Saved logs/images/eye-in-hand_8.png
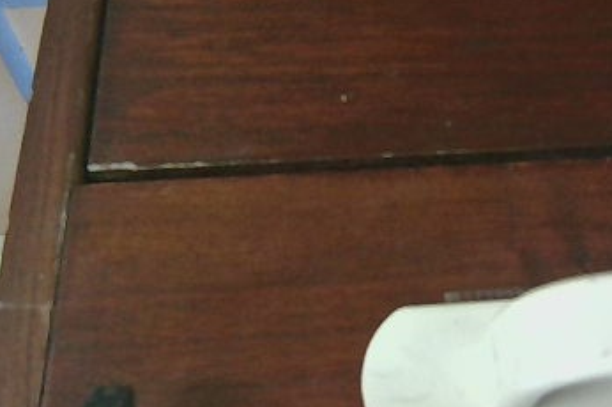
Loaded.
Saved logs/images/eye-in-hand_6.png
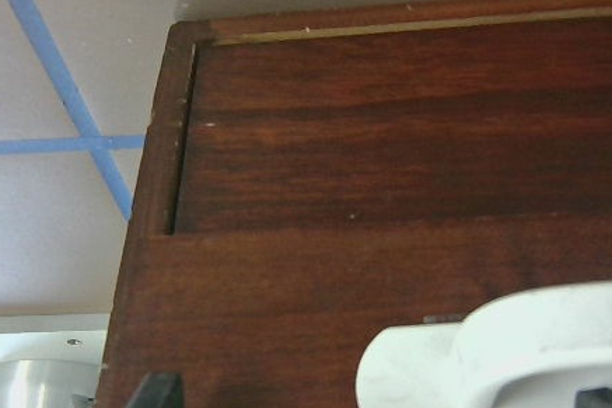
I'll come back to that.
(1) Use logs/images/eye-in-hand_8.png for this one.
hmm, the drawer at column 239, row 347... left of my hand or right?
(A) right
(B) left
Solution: B
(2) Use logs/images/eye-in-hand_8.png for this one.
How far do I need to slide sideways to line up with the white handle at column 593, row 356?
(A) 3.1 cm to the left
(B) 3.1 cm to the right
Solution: B
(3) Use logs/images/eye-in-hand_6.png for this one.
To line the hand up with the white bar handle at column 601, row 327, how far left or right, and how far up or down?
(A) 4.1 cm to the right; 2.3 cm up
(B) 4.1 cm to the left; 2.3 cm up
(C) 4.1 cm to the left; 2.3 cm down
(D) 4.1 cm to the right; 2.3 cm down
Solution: A
